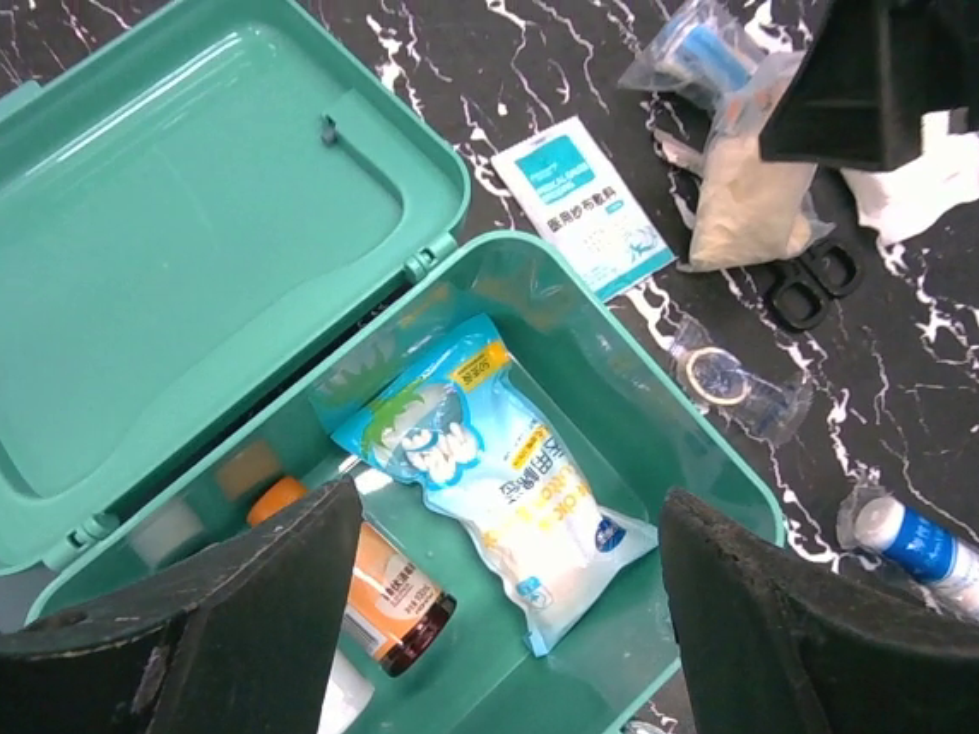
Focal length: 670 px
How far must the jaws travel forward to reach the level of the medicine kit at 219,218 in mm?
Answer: 149 mm
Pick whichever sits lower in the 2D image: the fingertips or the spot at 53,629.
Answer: the spot at 53,629
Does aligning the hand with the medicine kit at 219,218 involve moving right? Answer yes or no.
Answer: no
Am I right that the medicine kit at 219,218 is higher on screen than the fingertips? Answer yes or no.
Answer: yes
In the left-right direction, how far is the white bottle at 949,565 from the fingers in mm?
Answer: right by 224 mm
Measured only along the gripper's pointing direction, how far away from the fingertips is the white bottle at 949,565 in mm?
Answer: 80 mm
